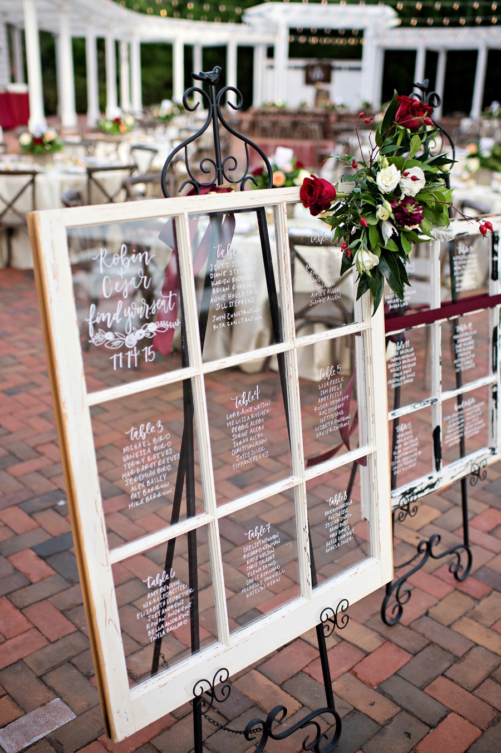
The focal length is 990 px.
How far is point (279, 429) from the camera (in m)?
1.95
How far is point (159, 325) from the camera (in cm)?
174.4
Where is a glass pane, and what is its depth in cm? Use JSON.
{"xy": [125, 302], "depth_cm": 169.0}
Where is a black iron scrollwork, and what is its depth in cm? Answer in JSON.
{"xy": [217, 162], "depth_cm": 195.0}
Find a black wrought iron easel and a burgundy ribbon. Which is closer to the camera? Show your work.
Black wrought iron easel: pixel (437, 451), depth: about 245.8 cm
Burgundy ribbon: pixel (174, 274), depth: about 178.2 cm
Comparison: 178.2 < 245.8
Closer to the camera: burgundy ribbon
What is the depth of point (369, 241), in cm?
193.6
